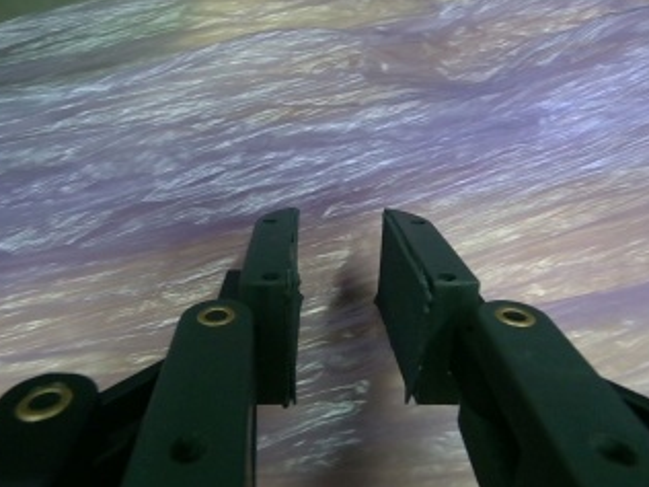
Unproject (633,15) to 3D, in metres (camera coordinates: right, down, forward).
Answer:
(0.127, -0.094, 0.187)

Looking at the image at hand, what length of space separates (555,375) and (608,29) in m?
0.179

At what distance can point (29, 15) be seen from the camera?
0.548ft

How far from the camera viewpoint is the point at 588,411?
0.056 meters

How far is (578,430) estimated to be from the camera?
5.3 centimetres

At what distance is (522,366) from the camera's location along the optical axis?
6.4cm

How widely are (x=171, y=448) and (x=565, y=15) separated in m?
0.216

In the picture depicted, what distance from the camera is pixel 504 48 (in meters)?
0.173

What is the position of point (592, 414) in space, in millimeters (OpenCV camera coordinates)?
(33, 21, 56)

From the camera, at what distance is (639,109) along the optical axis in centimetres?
16.8

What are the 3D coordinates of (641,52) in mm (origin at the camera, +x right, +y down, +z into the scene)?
(123, -74, 177)

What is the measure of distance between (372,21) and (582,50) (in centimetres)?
8.2

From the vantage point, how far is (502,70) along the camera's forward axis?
0.168m

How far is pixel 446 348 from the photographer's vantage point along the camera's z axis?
0.268 ft

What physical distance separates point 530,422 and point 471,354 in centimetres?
1.9

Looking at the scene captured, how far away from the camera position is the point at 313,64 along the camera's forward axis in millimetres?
165

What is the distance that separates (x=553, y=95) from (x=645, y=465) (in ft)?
0.476
